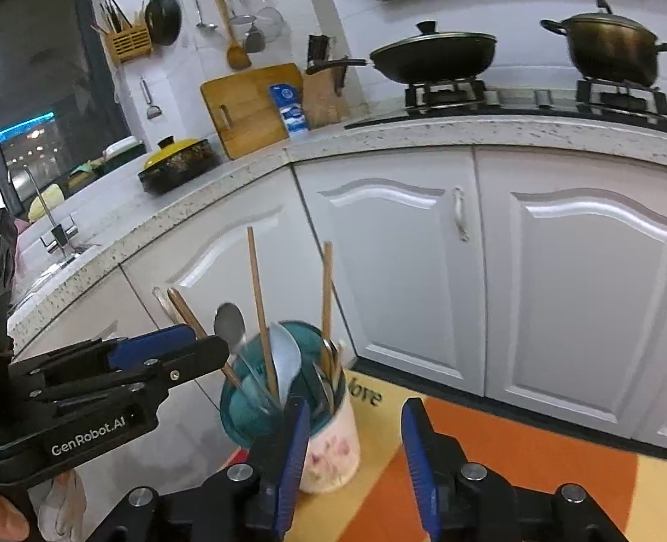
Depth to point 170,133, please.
1057 millimeters.
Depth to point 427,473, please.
72 millimeters.
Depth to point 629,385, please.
478 millimeters.
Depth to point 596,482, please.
197 millimeters.
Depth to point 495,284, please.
623 millimeters.
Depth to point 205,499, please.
61 millimeters.
